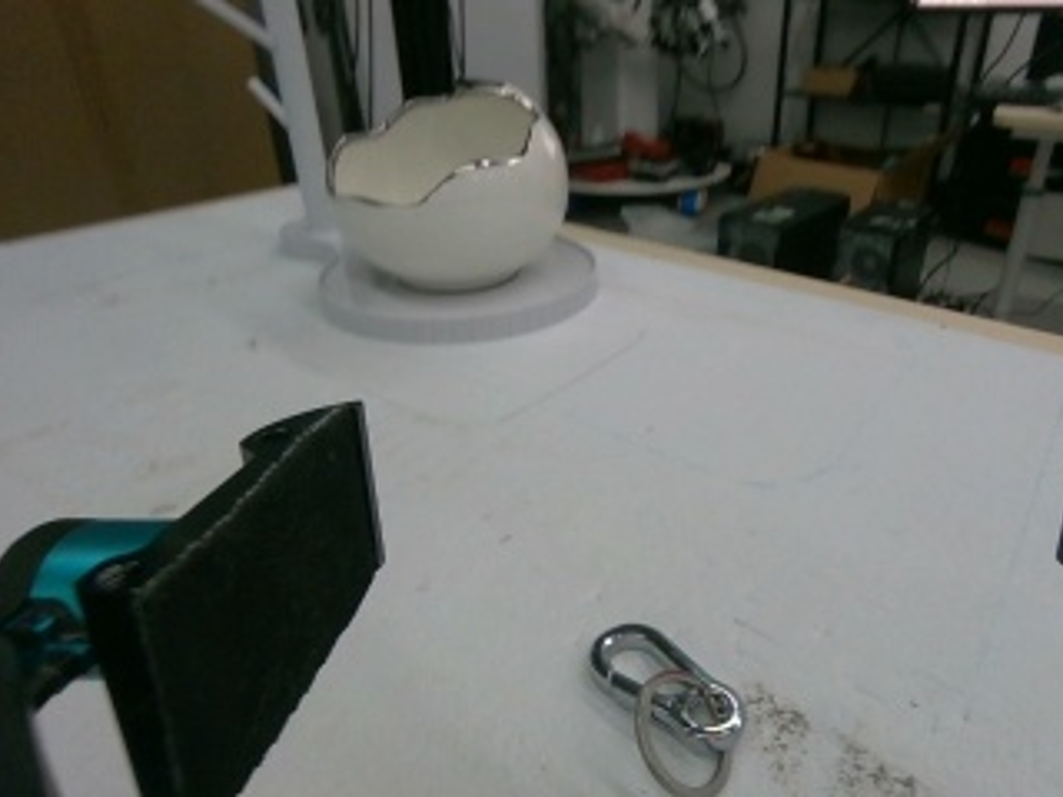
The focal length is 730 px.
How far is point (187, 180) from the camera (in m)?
1.810
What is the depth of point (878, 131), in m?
3.081
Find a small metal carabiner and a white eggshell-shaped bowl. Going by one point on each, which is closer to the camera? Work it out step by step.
Small metal carabiner: pixel (715, 732), depth ≈ 18.1 cm
White eggshell-shaped bowl: pixel (446, 184), depth ≈ 35.7 cm
Comparison: 18.1 < 35.7
Closer to the camera: small metal carabiner
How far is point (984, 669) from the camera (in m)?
0.202
